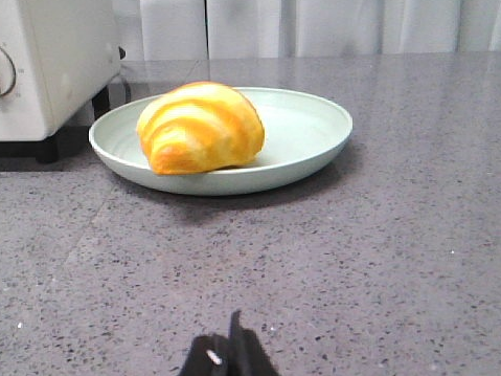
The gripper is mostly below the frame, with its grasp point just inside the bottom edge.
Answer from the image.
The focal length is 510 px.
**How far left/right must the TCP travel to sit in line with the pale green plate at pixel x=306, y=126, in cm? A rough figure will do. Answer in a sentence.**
Centering the tool tip on the pale green plate at pixel x=306, y=126 calls for a sideways translation of 7 cm right.

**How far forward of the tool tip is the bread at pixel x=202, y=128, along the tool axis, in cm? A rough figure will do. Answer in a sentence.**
The bread at pixel x=202, y=128 lies ahead of the gripper tips, along the gripper axis, by 20 cm.

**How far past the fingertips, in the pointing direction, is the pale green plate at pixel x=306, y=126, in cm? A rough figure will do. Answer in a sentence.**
Along the tool axis, the pale green plate at pixel x=306, y=126 sits beyond the tool tip by 33 cm.

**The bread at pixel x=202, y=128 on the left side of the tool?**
yep

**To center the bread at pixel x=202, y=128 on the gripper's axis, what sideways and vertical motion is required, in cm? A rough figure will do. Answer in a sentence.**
The in-plane displacement from the gripper axis to the bread at pixel x=202, y=128 amounts to 1 cm left and 2 cm up.

